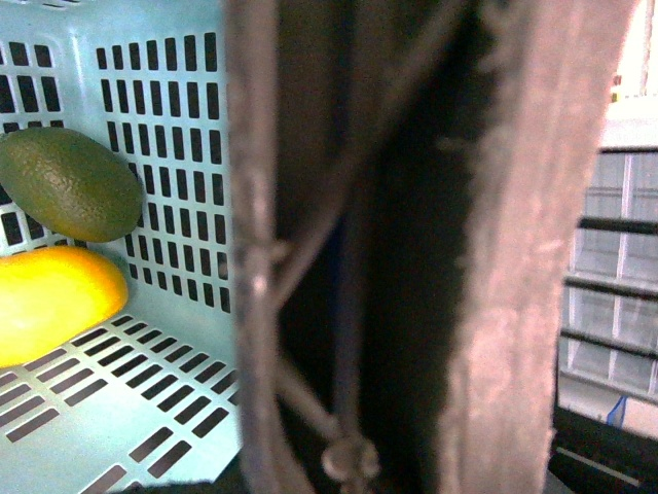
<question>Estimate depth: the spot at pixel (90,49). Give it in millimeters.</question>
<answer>255mm</answer>
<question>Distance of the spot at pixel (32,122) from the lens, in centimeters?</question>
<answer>25.5cm</answer>
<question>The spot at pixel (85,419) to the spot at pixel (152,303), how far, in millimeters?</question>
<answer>94mm</answer>
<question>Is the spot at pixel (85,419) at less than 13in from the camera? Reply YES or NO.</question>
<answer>YES</answer>
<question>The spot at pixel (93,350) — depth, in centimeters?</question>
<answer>27.6cm</answer>
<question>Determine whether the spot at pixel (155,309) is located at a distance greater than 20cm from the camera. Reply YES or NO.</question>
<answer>YES</answer>
